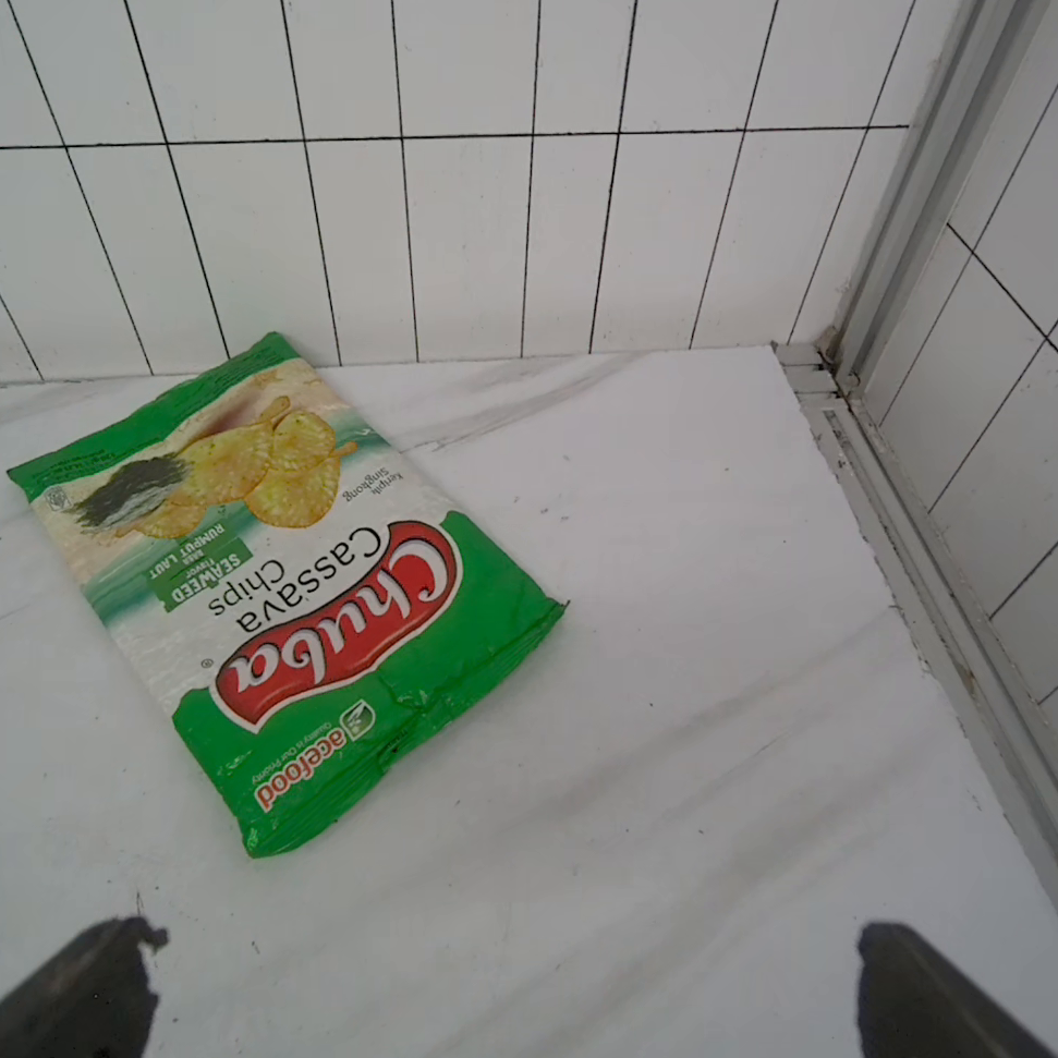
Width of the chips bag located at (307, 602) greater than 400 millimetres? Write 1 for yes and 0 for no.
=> 0
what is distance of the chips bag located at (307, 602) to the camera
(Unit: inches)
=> 14.9 inches
